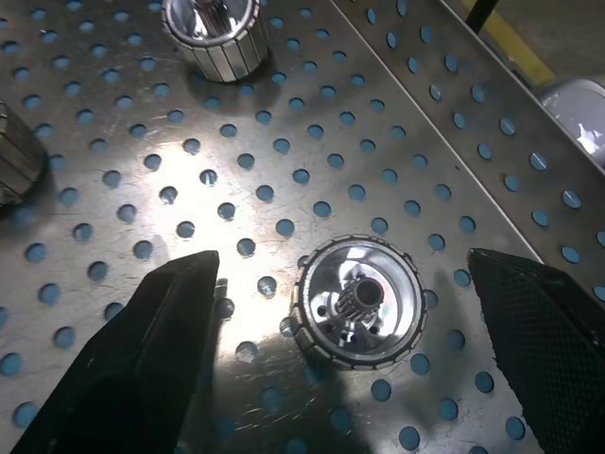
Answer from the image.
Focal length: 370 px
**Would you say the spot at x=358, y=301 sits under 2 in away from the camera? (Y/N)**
N

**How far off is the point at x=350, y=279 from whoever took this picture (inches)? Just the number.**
4.1

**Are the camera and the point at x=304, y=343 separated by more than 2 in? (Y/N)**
Y

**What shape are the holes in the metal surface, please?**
Round

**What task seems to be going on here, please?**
Picking up a metal part

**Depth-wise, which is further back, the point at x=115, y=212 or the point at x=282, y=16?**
point at x=282, y=16

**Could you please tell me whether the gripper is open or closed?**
The gripper is open, with its two fingers apart.

